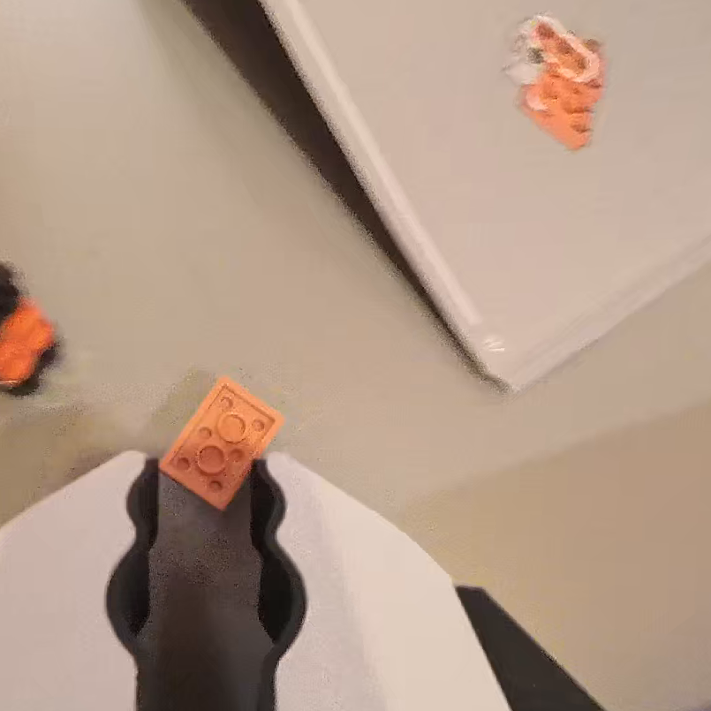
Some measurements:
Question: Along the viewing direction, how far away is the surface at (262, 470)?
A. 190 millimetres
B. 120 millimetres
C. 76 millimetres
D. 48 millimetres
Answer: B

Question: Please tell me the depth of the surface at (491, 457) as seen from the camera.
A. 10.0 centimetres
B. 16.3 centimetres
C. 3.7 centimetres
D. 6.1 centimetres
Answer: B

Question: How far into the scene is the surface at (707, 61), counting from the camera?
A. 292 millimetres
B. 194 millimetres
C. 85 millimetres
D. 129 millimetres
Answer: B

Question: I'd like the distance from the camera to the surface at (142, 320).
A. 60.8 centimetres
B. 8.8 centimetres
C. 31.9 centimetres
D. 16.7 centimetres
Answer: D

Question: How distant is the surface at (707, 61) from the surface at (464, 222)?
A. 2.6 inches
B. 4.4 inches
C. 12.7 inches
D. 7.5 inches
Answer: A

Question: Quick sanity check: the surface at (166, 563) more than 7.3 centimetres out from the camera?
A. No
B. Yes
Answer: B

